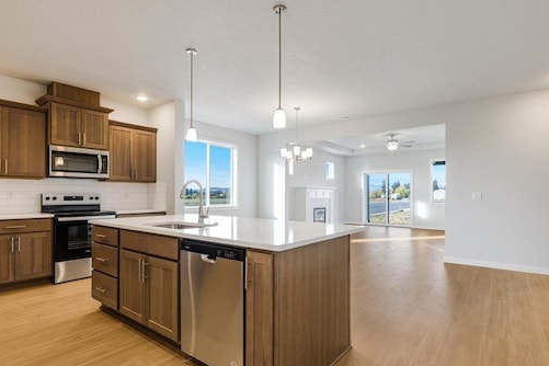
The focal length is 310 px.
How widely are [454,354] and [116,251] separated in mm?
2745

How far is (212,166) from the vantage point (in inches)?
276

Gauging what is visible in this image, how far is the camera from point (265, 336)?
160cm

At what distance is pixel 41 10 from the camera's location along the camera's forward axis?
2.68 m

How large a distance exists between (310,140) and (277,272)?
5.72 m

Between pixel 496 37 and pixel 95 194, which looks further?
pixel 95 194

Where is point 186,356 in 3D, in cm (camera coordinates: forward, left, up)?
(215, 62, -122)

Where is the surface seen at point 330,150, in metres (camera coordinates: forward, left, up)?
(9.97, -1.77, 1.00)

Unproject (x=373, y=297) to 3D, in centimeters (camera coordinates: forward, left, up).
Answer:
(339, -109, -127)

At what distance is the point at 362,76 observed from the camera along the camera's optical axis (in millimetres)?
4058

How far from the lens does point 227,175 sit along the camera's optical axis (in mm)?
7390

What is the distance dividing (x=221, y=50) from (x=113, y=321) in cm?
285

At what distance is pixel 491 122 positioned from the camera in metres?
4.79

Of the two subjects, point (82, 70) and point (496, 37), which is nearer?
point (496, 37)

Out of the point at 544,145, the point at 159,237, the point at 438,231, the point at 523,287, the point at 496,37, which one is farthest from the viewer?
the point at 438,231

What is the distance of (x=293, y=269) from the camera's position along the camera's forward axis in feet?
5.52

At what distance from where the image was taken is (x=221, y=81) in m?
4.32

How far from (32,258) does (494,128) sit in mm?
6584

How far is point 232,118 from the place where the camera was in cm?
641

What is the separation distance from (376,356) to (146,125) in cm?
508

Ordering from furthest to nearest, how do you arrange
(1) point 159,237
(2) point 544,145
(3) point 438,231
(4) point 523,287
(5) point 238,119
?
(3) point 438,231 > (5) point 238,119 > (2) point 544,145 > (4) point 523,287 > (1) point 159,237

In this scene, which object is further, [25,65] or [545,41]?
[25,65]

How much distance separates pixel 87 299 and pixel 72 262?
0.98 meters
